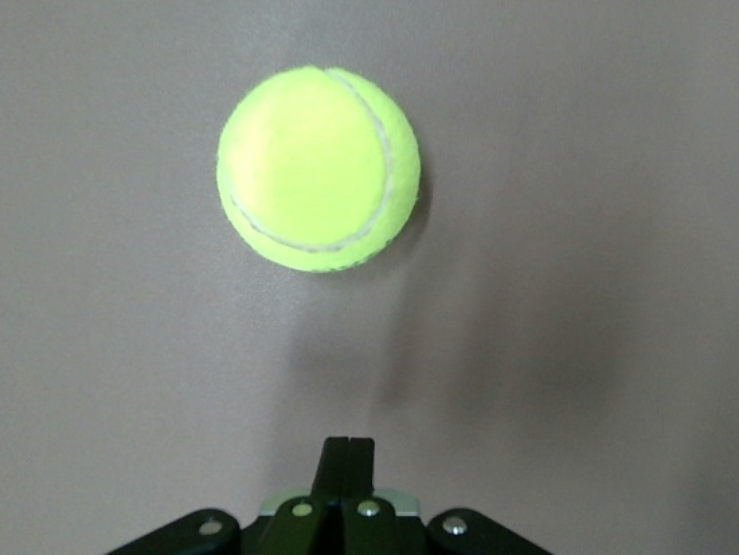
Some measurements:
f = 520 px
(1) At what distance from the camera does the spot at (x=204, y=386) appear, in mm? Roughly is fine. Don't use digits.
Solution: Two hundred eight millimetres.
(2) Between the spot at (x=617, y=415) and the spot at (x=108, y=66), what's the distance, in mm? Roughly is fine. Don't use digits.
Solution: Two hundred thirty-nine millimetres.
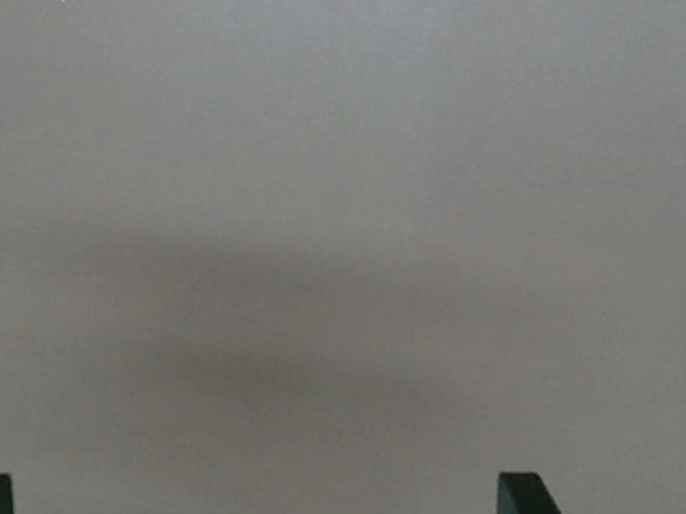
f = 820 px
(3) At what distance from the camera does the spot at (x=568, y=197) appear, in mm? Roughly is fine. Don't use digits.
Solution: Five hundred eighty millimetres.
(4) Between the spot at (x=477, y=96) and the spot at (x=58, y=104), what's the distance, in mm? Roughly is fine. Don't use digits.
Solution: Two hundred ninety-three millimetres.
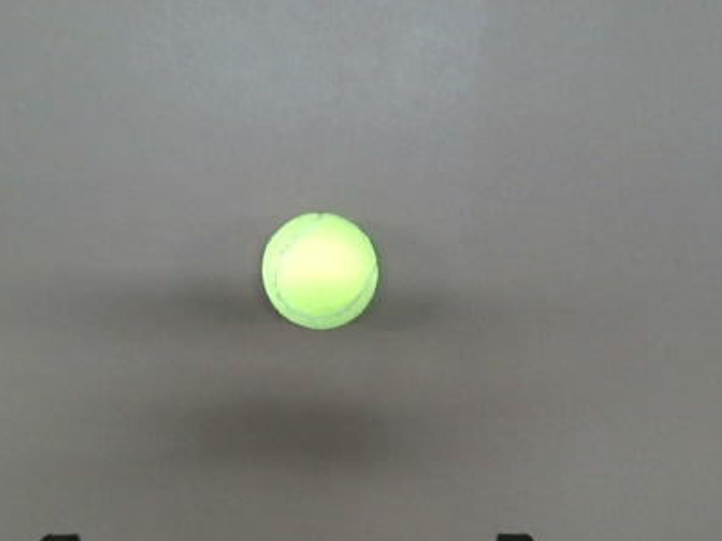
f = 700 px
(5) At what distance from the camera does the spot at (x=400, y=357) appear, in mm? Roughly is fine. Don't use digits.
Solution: Four hundred forty-two millimetres.
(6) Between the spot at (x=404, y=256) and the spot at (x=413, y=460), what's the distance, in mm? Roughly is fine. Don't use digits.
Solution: One hundred thirty-three millimetres.
